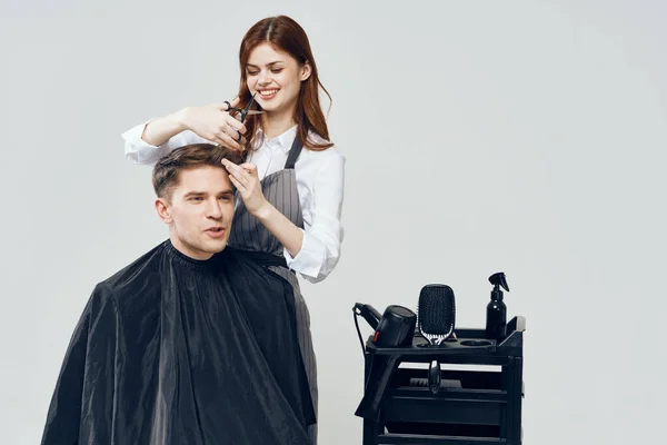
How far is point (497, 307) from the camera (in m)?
2.715
